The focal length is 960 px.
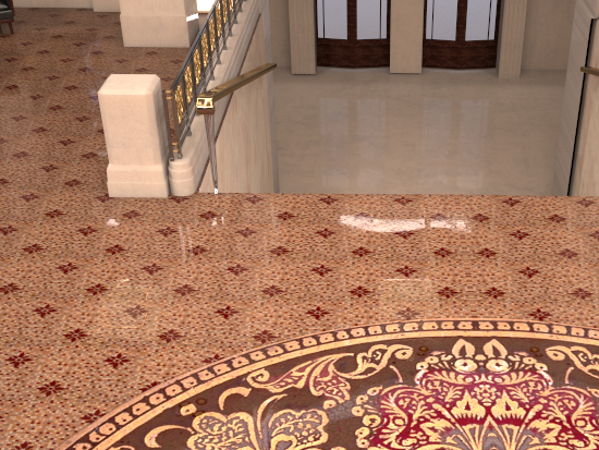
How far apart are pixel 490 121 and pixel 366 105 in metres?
2.30

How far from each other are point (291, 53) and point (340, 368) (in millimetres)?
14303

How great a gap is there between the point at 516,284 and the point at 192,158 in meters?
2.77

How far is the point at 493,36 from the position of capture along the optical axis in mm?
19240

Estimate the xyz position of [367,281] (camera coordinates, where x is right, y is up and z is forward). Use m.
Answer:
(0.45, -0.37, 6.35)

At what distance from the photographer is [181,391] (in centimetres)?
534

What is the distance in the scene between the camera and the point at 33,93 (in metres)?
9.70

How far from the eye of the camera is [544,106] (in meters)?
17.7

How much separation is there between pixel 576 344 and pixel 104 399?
2762 millimetres

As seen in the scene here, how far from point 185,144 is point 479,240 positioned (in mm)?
2484

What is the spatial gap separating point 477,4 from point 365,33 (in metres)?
2.19

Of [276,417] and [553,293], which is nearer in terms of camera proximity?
[276,417]

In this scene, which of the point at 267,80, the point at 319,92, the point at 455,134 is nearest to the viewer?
the point at 267,80

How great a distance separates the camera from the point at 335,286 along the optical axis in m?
6.31

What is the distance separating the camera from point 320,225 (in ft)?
23.3

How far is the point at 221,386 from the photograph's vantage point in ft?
17.6

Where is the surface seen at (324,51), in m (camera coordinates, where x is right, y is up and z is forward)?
(0.51, 3.32, 19.62)

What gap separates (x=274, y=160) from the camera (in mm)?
13547

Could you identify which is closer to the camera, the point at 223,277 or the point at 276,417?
the point at 276,417

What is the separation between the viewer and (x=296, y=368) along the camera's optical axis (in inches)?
216

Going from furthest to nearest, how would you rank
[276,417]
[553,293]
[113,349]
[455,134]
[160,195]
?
[455,134] > [160,195] > [553,293] > [113,349] > [276,417]

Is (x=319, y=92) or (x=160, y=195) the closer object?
(x=160, y=195)

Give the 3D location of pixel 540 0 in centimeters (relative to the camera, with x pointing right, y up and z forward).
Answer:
(461, 423, 1895)
